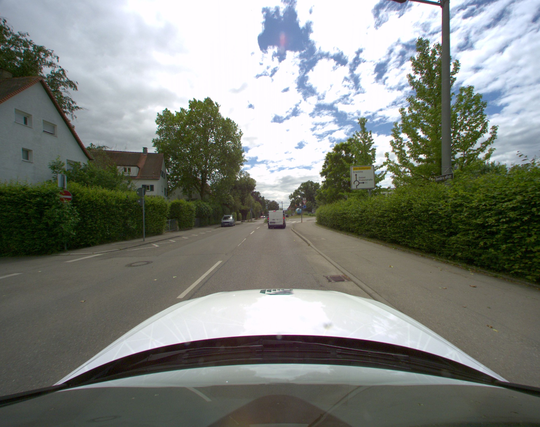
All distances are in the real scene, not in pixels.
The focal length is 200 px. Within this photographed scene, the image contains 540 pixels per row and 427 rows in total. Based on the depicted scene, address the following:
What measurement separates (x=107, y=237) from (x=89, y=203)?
2263 millimetres

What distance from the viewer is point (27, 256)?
28.2 ft

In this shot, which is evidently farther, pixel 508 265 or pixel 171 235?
pixel 171 235

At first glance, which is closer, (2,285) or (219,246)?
(2,285)

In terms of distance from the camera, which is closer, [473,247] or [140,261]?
[473,247]

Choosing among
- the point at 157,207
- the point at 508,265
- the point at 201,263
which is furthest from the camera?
the point at 157,207

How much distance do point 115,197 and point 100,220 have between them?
1761mm

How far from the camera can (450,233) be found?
5749 millimetres

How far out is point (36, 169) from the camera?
1457cm

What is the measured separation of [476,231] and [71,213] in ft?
49.3

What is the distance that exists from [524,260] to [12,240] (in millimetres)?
16604

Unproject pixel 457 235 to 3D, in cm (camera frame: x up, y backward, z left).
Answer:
(-61, -543, -494)

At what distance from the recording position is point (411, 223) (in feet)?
23.3

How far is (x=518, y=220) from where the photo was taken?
13.0 feet

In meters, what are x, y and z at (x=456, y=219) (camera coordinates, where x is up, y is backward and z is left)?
(-0.18, -5.27, -4.76)

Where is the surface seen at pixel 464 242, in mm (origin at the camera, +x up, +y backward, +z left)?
(-756, -5188, -4893)

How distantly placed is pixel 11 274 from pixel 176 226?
47.0 feet

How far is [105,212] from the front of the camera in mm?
11445

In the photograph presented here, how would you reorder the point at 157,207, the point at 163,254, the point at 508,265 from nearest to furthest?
the point at 508,265 → the point at 163,254 → the point at 157,207

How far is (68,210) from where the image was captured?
928 centimetres

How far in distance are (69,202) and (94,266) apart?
5.05 m

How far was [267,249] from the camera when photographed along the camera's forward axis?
876 centimetres

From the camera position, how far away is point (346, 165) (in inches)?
681
